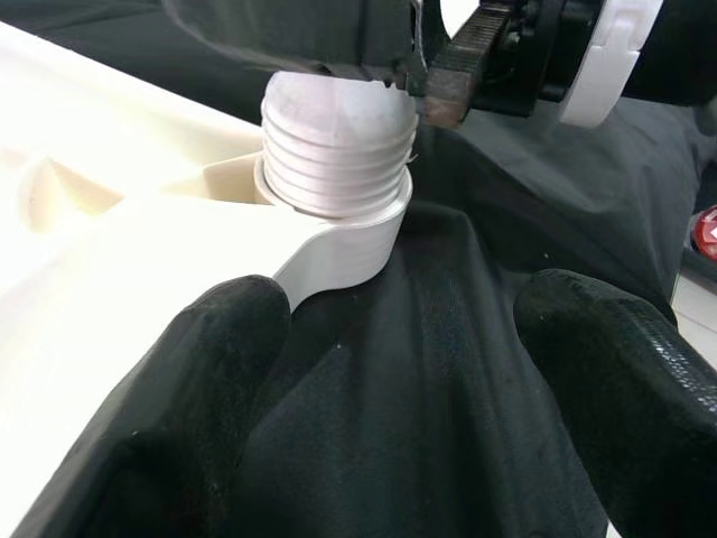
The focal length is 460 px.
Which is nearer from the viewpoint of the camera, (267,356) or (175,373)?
(175,373)

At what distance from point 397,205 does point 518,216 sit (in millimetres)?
102

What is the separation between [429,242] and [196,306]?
0.15 m

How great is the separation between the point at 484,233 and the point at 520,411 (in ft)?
0.31

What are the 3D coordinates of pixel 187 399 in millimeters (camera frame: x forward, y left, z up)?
(60, 23, -17)

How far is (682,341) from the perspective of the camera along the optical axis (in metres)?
0.07

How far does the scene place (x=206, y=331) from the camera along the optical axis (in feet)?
0.23

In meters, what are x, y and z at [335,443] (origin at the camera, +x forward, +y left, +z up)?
(0.137, 0.008, -0.052)

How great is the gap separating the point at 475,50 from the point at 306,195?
0.07 metres

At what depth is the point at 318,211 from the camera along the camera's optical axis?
5.54 inches

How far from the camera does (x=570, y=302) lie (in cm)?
8.0

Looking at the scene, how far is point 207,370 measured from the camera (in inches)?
2.57

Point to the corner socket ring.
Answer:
(342, 240)

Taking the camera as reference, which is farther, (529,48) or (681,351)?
(529,48)

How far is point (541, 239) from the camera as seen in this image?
224 mm

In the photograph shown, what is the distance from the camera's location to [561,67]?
0.344 ft

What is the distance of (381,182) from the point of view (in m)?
0.14

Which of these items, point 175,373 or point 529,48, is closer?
point 175,373
